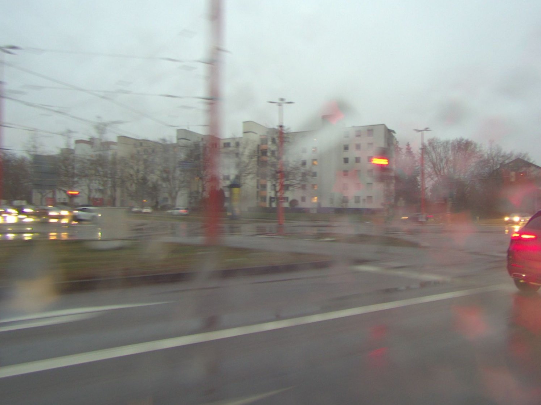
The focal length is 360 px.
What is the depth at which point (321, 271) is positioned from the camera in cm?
847

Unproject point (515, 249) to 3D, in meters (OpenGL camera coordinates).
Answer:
(3.77, -0.69, -5.46)

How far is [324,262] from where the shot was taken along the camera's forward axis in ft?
29.4

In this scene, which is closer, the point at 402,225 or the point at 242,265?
the point at 242,265

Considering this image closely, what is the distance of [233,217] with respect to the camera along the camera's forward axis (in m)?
44.6

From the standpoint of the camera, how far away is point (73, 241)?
47.3ft

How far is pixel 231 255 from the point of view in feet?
30.5

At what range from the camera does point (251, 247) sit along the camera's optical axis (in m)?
12.3

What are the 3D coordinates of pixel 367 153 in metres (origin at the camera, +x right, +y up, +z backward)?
(20.84, 10.29, -76.85)

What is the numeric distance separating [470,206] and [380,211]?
62755mm

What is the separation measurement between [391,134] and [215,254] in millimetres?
75245

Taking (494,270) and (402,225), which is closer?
(494,270)

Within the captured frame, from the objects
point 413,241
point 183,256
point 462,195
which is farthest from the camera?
point 462,195

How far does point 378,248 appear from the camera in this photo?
1225 cm

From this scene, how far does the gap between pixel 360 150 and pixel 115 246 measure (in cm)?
7057

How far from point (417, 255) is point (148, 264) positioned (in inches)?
321

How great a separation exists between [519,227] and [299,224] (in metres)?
29.6

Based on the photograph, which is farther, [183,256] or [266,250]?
[266,250]

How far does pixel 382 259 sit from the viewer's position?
399 inches

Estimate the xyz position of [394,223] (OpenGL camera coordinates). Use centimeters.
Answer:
(423, -69, -1213)

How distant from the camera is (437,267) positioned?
8.88 meters

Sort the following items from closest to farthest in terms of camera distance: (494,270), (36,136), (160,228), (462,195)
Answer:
(494,270) < (36,136) < (462,195) < (160,228)

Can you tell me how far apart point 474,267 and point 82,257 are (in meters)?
8.42
